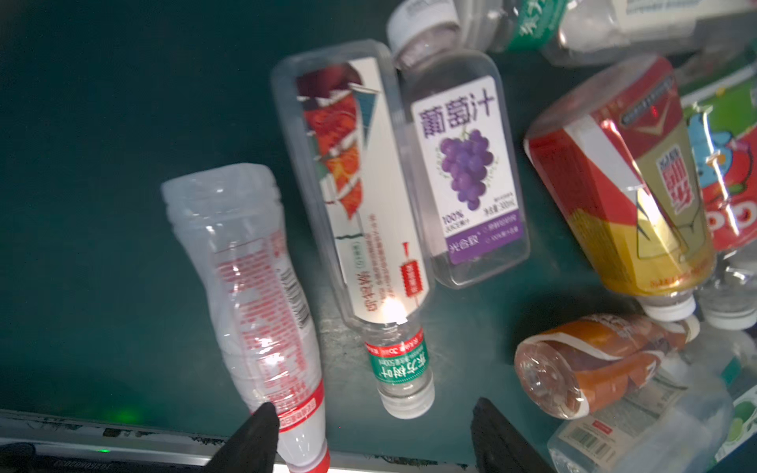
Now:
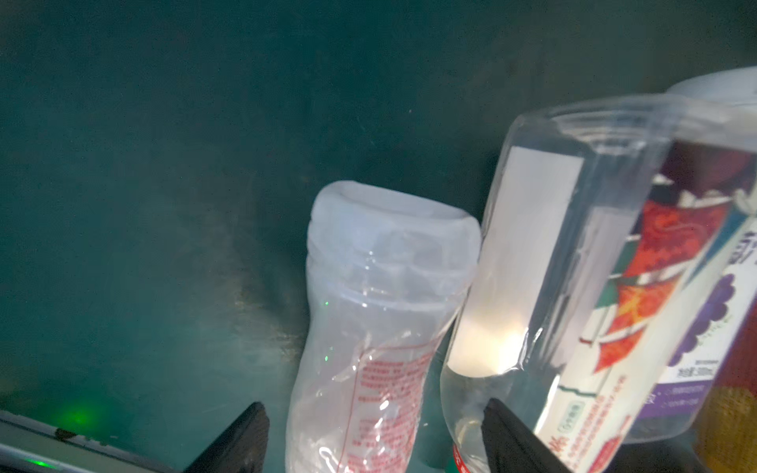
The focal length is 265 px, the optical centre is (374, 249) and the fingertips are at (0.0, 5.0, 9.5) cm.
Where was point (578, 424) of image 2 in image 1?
[367, 258]
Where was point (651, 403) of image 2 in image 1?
[476, 242]
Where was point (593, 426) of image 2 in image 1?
[378, 256]
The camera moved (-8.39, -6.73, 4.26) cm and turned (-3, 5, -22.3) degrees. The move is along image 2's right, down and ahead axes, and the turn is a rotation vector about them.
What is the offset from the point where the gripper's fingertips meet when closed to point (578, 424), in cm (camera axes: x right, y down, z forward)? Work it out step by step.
In image 1: (367, 258)
Lens distortion: small
Without the rotation = (367, 258) rotated by (3, -5, 22.3) degrees = (344, 237)
Shift in x = 344 - 578 = -234 px
Pixels from centre = 344 - 374 = -30 px
Depth = (focal length * move right - pixels from centre * move ahead) / shift = (265 * (-8.39) - (-30) * 4.26) / (-234) = (-2223.35 - (-127.8)) / (-234) = -2095.55 / (-234) = 9.0 cm
Right of the camera: about 7.0 cm
Down from the camera: about 5.5 cm
From the fingertips = (right, down, depth) - fingertips = (7.0, 5.5, 9.0) - (0.0, 5.0, 9.5) = (7.0, 0.5, -0.5) cm
Between the fingers? no
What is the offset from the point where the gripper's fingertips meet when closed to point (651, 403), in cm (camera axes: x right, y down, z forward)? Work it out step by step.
In image 1: (476, 242)
Lens distortion: small
Without the rotation = (476, 242) rotated by (3, -5, 22.3) degrees = (449, 263)
Shift in x = 449 - 651 = -202 px
Pixels from centre = 449 - 374 = 75 px
Depth = (focal length * move right - pixels from centre * move ahead) / shift = (265 * (-8.39) - 75 * 4.26) / (-202) = (-2223.35 - 319.5) / (-202) = -2542.85 / (-202) = 12.6 cm
Right of the camera: about 13.3 cm
Down from the camera: about 6.8 cm
From the fingertips = (right, down, depth) - fingertips = (13.3, 6.8, 12.6) - (0.0, 5.0, 9.5) = (13.3, 1.8, 3.1) cm
Between the fingers? no
